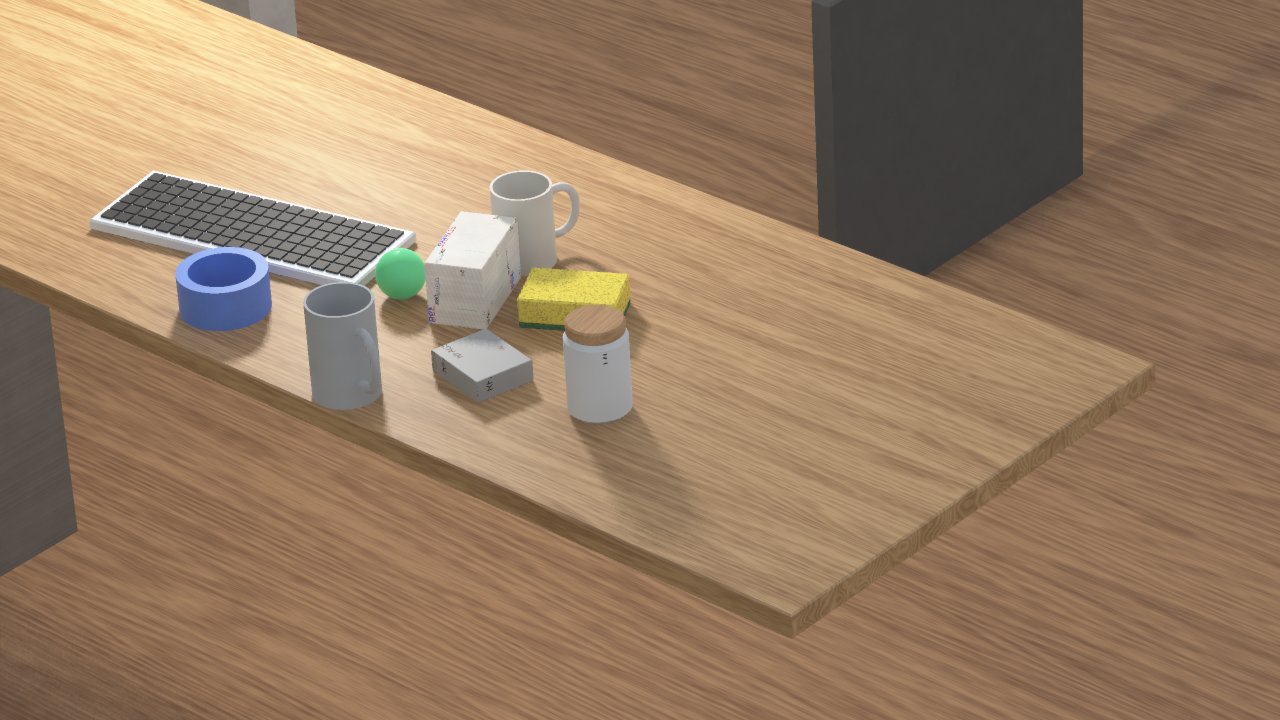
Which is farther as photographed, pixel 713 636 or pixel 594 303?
pixel 713 636

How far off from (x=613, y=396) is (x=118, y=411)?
2.057 m

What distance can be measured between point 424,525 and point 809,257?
144.5 cm

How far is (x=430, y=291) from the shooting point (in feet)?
17.086

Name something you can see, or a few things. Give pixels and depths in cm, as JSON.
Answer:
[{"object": "box", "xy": [482, 365], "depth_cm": 509.5}, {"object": "jar", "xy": [597, 364], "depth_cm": 498.7}]

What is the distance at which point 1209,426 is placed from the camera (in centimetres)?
675.7

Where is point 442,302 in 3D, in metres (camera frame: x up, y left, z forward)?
(0.063, 0.216, 5.210)

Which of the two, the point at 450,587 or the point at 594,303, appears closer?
the point at 594,303

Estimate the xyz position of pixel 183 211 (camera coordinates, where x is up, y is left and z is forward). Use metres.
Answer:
(0.169, 0.521, 5.441)

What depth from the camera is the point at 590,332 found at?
4.976 m

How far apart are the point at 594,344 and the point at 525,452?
0.442ft

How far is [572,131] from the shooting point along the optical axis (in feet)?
24.972

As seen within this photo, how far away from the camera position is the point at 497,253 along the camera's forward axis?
521.7cm

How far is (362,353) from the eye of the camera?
5.055 m

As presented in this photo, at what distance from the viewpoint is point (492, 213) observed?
529.7cm

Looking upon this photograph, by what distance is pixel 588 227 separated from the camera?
5.399 metres

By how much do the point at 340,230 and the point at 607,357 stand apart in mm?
523

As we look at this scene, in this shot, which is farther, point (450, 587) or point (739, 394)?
point (450, 587)
